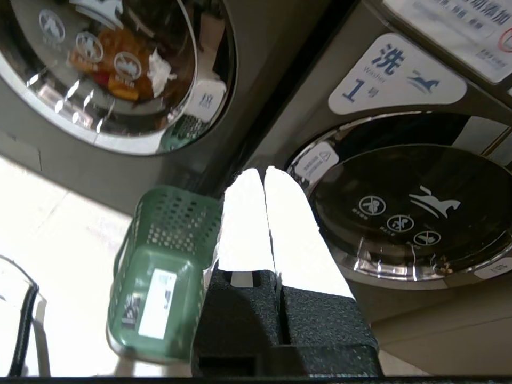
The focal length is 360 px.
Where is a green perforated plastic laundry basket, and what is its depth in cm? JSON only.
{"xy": [162, 262], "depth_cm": 108.1}
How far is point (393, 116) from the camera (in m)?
0.557
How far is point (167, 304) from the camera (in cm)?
102.0
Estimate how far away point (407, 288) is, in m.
0.893
